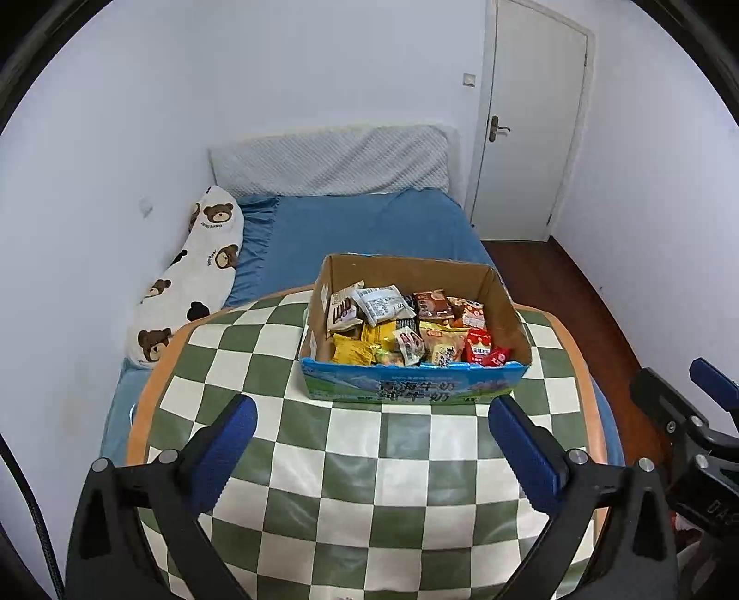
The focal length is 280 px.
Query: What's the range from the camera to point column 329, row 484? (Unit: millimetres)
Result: It's 352 millimetres away.
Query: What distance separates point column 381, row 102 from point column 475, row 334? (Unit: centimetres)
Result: Straight line: 149.2 centimetres.
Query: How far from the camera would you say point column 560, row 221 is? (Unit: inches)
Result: Maybe 75.5 inches.
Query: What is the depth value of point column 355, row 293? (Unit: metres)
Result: Roughly 0.493 metres.
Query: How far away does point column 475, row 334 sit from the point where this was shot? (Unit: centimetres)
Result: Close to 49.1 centimetres.
